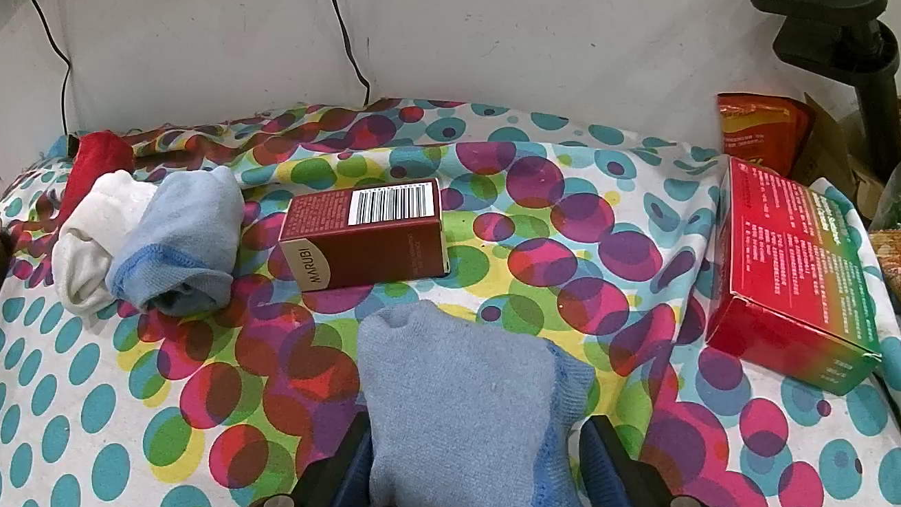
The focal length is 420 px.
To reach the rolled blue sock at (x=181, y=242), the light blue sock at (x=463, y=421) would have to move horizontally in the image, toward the left.
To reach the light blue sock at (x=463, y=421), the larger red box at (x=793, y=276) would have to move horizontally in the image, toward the left.
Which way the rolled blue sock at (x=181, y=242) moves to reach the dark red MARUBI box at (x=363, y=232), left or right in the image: right.
